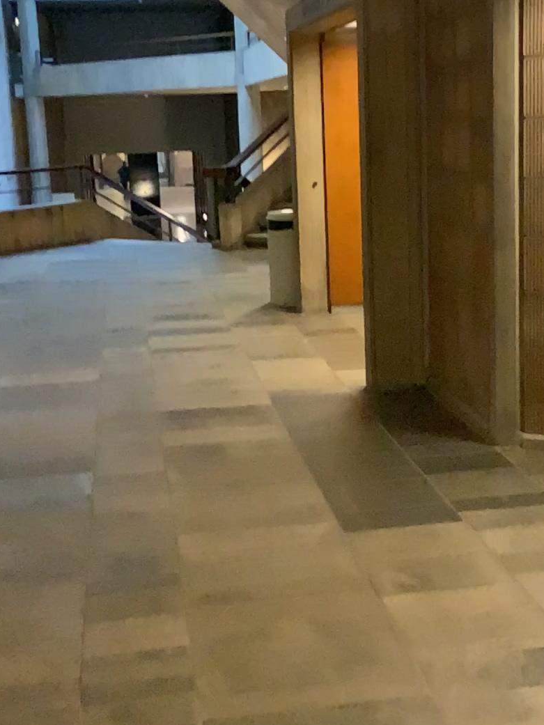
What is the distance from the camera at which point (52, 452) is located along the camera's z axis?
196 inches

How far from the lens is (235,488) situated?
176 inches

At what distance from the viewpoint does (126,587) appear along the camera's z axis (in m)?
3.59

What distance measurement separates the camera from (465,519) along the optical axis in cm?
405

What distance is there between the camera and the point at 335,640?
126 inches

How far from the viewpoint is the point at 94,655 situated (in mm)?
3163

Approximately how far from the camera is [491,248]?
4801mm

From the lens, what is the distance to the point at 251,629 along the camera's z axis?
3278mm

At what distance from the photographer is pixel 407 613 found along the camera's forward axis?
3.34 meters
